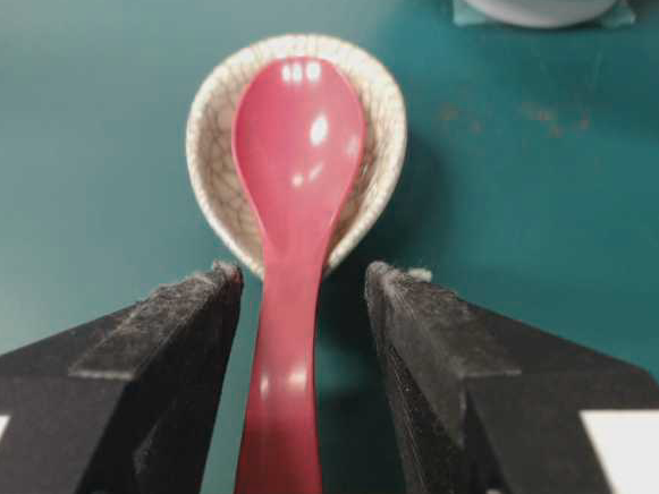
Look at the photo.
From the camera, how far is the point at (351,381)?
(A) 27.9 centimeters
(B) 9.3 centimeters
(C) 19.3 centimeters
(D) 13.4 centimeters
(C) 19.3 centimeters
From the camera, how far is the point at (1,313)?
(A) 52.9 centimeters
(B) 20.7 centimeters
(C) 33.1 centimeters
(B) 20.7 centimeters
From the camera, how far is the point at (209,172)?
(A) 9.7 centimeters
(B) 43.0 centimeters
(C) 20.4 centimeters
(C) 20.4 centimeters
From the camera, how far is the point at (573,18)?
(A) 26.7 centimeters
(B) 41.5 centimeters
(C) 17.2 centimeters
(A) 26.7 centimeters
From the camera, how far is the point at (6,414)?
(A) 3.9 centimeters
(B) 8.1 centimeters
(B) 8.1 centimeters
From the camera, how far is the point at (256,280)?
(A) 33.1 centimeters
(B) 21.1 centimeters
(B) 21.1 centimeters
